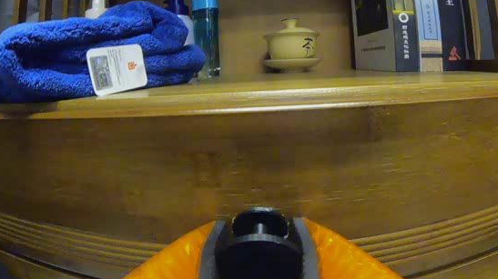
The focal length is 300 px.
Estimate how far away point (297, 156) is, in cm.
14.7
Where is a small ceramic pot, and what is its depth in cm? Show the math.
Position in the image: (289, 42)
Edge pixels: (266, 39), (316, 39)
Span in the image = 316 - 266 = 50 px
Actual span ~ 7.3 cm
Distance from the camera = focal length * actual span / span in the image = 300 * 7.3 / 50 = 43.8 cm
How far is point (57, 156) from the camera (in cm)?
15.1
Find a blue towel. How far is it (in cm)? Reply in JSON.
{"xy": [30, 69], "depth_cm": 14.3}
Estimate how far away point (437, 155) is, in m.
0.145
